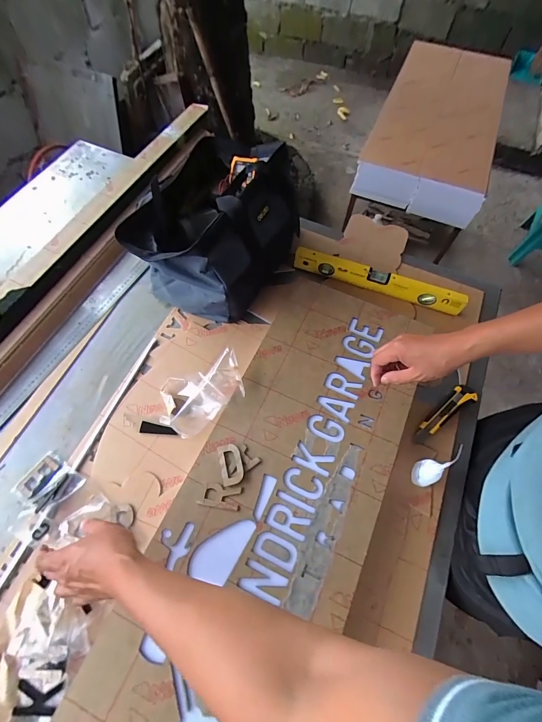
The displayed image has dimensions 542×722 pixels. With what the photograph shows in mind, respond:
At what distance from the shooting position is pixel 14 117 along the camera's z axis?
141.5 cm

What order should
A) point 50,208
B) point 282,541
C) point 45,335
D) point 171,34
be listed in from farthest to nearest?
point 171,34 → point 50,208 → point 45,335 → point 282,541

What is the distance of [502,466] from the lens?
1.627 ft

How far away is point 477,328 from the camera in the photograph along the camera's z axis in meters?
0.465

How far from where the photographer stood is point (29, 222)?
83.9 centimetres

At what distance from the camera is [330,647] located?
245 millimetres

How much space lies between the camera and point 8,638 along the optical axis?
0.479m

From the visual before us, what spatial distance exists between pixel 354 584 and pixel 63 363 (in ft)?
2.171

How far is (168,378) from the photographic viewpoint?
2.137 ft

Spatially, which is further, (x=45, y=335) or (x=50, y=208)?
(x=50, y=208)

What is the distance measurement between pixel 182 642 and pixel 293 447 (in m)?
0.331

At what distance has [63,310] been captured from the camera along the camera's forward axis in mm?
720

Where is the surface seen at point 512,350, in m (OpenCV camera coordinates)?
(0.319, -0.014, 0.443)

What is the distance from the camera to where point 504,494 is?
1.518ft

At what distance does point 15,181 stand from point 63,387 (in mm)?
1462

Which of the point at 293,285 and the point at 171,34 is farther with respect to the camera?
the point at 171,34

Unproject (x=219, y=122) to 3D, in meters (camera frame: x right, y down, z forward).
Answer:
(-0.218, -1.018, 1.433)

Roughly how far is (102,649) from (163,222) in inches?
27.12

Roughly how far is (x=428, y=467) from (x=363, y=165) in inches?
38.52

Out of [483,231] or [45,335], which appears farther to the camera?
[483,231]

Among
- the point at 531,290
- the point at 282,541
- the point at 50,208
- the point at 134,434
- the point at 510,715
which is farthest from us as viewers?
the point at 531,290

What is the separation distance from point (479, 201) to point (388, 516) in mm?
1031

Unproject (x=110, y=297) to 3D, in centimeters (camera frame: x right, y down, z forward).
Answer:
(-36.2, -14.4, 75.8)
